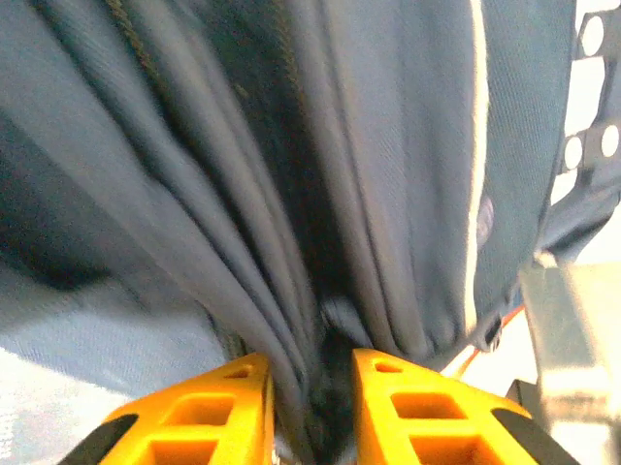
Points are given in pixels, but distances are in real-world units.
Going straight from the point at [257, 392] to the point at [618, 309] covers 7.0 cm.
The range from the camera to the point at [364, 404] is 6.7 cm.
From the lens, the point at [257, 392] is about 7.2 cm away.
The direct distance between the point at [364, 404] and the point at [204, 403] works out to 3.0 cm.
